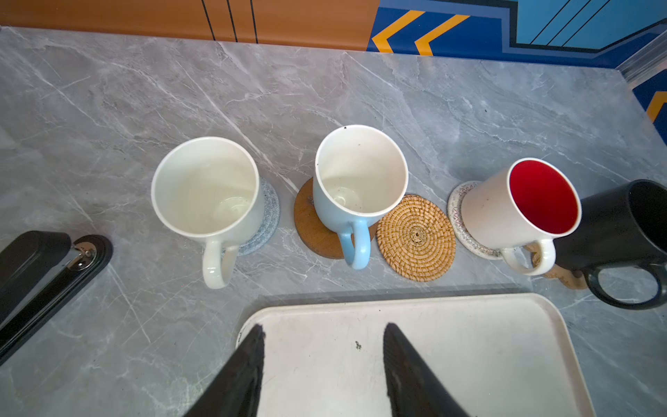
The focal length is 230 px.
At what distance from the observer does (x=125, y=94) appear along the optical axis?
0.333m

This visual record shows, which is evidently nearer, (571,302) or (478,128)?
(571,302)

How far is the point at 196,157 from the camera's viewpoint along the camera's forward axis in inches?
8.35

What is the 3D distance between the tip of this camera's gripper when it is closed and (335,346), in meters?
0.186

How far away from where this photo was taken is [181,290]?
0.259m

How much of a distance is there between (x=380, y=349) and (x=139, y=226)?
30.8cm

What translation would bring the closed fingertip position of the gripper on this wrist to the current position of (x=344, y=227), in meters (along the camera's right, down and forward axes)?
(0.020, -0.030, 0.136)

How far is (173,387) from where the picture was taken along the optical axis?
0.229 m

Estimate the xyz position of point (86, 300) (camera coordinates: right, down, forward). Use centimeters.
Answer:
(-25.1, 9.5, 24.5)

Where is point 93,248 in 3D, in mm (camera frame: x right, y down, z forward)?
(-251, 45, 253)

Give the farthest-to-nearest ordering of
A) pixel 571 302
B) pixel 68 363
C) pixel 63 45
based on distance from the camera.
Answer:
1. pixel 63 45
2. pixel 571 302
3. pixel 68 363

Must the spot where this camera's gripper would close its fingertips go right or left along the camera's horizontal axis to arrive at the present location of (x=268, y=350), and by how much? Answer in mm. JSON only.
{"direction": "left", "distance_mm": 59}

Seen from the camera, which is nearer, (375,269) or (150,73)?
(375,269)

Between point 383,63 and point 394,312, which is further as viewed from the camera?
point 383,63

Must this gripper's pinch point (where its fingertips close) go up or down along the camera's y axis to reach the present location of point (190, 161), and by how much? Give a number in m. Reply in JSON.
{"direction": "up", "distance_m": 0.087}

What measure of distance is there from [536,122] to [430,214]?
0.285 metres

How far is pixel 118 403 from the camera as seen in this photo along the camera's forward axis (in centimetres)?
22.1

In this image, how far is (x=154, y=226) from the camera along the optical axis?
27.8cm

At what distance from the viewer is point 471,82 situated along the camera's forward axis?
0.424m

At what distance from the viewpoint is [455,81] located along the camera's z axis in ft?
1.378

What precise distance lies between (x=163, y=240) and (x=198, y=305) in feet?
0.273

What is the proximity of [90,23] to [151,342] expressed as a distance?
18.49 inches

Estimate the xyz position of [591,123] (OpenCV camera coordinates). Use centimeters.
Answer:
(48.3, -13.6, 42.4)

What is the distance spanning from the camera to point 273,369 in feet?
0.790

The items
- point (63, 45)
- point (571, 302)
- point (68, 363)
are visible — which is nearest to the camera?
point (68, 363)

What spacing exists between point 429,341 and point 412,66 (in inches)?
16.13

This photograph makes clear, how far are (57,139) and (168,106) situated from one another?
13.5 centimetres
